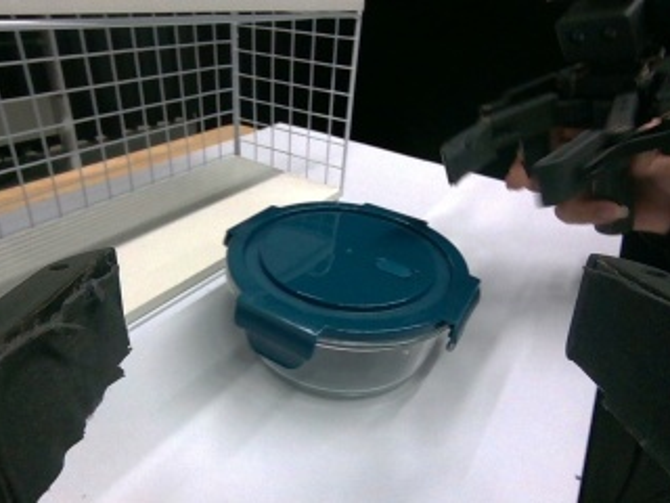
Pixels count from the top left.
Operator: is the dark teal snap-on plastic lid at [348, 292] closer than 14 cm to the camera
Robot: No.
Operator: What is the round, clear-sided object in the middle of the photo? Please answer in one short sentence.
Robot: It is a food storage container with a lid.
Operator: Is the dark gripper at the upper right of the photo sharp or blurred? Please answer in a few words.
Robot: Somewhat blurred.
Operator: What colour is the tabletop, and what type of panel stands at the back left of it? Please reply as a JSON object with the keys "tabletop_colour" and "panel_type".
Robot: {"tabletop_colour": "white", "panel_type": "wire grid"}
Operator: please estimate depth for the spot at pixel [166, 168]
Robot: 52 cm.
